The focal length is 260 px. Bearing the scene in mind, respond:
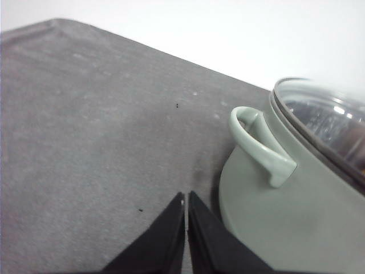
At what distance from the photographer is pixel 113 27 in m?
0.684

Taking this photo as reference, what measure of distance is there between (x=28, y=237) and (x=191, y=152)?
0.719 feet

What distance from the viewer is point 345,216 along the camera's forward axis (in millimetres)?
157

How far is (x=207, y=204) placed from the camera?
29.7 cm

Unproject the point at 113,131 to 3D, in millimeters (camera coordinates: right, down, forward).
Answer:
(-104, -8, 353)

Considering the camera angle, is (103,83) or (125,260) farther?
(103,83)

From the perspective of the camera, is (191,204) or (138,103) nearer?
(191,204)

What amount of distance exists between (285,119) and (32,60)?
42.7cm

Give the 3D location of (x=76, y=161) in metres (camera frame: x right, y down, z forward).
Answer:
(-0.124, 0.027, 0.286)

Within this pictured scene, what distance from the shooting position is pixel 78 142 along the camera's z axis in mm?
311

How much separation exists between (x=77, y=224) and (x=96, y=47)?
46.9cm

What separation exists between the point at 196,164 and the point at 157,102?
0.535ft

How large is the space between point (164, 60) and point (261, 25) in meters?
0.260

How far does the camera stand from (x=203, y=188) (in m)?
0.317

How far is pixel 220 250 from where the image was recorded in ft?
0.252

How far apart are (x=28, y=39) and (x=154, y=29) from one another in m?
0.298

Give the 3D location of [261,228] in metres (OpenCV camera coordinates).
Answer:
(0.057, 0.074, 0.207)

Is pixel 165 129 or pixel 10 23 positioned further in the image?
pixel 10 23

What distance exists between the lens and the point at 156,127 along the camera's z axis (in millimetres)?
395

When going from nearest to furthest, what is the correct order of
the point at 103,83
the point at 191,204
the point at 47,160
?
the point at 191,204
the point at 47,160
the point at 103,83

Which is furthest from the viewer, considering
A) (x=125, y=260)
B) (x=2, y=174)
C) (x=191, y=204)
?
(x=2, y=174)

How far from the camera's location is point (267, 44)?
678mm

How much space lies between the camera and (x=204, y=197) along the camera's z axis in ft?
1.004
